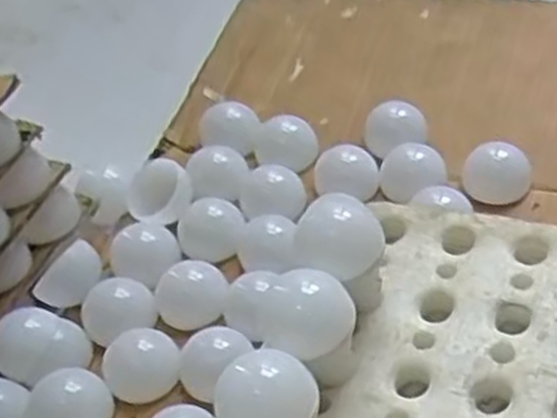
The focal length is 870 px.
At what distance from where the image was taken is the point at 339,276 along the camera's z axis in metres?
0.627

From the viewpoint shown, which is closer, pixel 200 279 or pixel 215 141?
pixel 200 279

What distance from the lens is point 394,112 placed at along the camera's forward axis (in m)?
0.893

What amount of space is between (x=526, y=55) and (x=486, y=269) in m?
0.352

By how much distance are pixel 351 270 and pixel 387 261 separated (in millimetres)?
91

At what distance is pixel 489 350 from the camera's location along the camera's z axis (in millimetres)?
629

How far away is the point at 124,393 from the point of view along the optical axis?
2.463 ft

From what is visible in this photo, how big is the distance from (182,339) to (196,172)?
179 mm

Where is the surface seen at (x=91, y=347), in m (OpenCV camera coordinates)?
(-0.165, 0.124, 0.795)

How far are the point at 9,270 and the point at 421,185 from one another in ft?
1.277

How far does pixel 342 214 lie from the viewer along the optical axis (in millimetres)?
640

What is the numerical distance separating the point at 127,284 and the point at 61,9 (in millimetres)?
518

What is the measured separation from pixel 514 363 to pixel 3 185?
18.13 inches

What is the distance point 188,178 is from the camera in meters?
0.871

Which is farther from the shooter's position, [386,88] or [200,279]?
[386,88]

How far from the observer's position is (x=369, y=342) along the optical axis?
662mm

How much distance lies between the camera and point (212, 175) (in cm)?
87.3

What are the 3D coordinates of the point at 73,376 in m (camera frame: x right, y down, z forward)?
(-0.168, 0.141, 0.740)

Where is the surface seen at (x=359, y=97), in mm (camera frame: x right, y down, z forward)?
(90, -122, 969)

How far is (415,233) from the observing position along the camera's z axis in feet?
2.383
